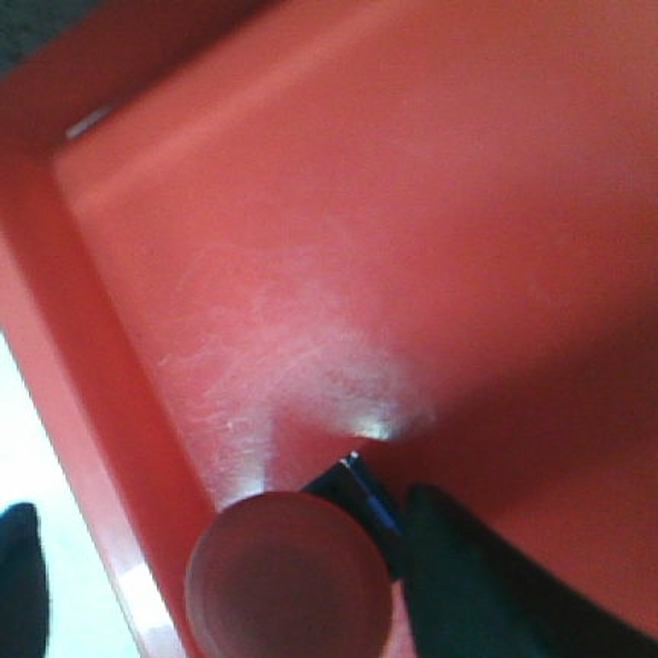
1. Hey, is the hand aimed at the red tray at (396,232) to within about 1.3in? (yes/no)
No.
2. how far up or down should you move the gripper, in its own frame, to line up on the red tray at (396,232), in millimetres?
Up by 32mm.
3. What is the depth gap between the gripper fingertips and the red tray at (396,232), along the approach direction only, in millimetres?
89mm.
